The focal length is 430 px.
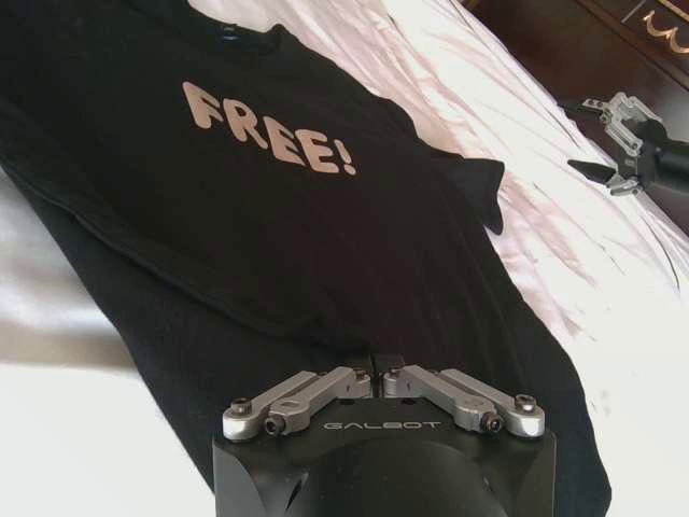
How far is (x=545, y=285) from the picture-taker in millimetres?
596

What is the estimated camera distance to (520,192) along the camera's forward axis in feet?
2.43

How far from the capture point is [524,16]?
1835mm

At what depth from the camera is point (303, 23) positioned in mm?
604

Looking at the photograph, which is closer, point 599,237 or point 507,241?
point 507,241

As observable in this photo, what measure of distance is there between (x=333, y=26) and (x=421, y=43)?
41.5 centimetres

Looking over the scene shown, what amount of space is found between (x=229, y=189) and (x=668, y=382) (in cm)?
71.1

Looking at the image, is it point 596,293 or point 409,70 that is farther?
point 409,70

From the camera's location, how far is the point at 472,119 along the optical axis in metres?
0.81

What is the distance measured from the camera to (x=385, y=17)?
1.00m

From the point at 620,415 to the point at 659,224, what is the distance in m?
0.80

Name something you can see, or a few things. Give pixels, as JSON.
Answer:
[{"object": "black cloth", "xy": [269, 215]}]

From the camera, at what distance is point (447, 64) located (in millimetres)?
951

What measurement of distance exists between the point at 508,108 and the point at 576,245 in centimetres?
32.2

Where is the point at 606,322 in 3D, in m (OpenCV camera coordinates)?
(0.405, 0.091, 0.655)

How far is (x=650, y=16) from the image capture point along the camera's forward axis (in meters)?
1.47

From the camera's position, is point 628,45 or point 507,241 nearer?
point 507,241

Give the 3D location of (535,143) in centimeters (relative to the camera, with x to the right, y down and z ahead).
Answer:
(36.6, -23.3, 81.5)
